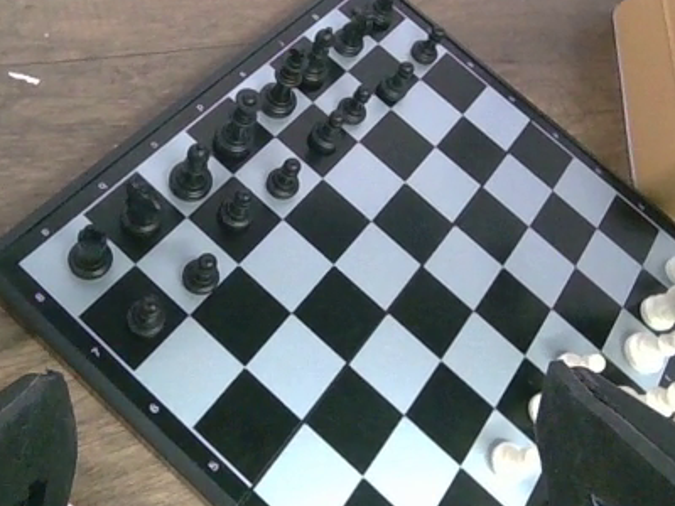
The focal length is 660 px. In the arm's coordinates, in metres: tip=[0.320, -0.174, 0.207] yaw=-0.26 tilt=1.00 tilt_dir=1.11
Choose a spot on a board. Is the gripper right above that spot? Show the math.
Board: pixel (333, 395)
Where the gripper would land: (164, 503)
Error right in the picture ≈ 0.065 m
Error up in the picture ≈ 0.041 m
Picture right, in the arm's axes = (cos(yaw), sin(yaw)) = (cos(-0.26), sin(-0.26)) = (0.966, -0.257)
Picture up, in the arm's axes = (-sin(yaw), cos(yaw)) = (0.257, 0.966)
Move = error right · picture right + error up · picture up = 0.065 · (0.966, -0.257) + 0.041 · (0.257, 0.966) = (0.073, 0.023) m
New position = tip + move = (0.320, -0.174) + (0.073, 0.023) = (0.393, -0.151) m
Distance to move = √(0.073² + 0.023²) = 0.077 m
Lined up (within 0.02 m)? 0.077 ≥ 0.02, so no
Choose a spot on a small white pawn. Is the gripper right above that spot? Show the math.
Small white pawn: pixel (647, 349)
Where the gripper would land: (164, 503)
Error right in the picture ≈ 0.225 m
Error up in the picture ≈ 0.068 m
Picture right, in the arm's axes = (cos(yaw), sin(yaw)) = (cos(-0.26), sin(-0.26)) = (0.966, -0.257)
Picture up, in the arm's axes = (-sin(yaw), cos(yaw)) = (0.257, 0.966)
Move = error right · picture right + error up · picture up = 0.225 · (0.966, -0.257) + 0.068 · (0.257, 0.966) = (0.235, 0.008) m
New position = tip + move = (0.320, -0.174) + (0.235, 0.008) = (0.555, -0.166) m
Distance to move = √(0.235² + 0.008²) = 0.235 m
Lined up (within 0.02 m)? 0.235 ≥ 0.02, so no
